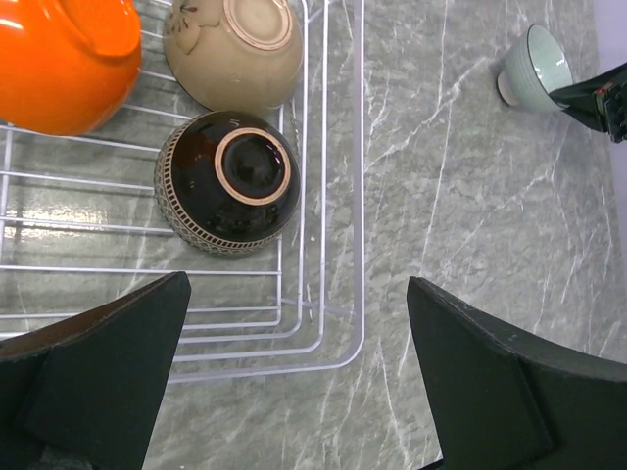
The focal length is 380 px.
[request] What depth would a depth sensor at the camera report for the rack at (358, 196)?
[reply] Close to 257 millimeters.
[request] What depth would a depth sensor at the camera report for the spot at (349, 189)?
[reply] Close to 392 millimeters.
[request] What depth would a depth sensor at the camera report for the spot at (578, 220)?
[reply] Close to 586 millimeters.
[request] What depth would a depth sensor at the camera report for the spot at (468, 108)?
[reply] Close to 487 millimeters.
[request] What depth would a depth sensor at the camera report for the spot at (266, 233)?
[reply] Close to 281 millimeters.
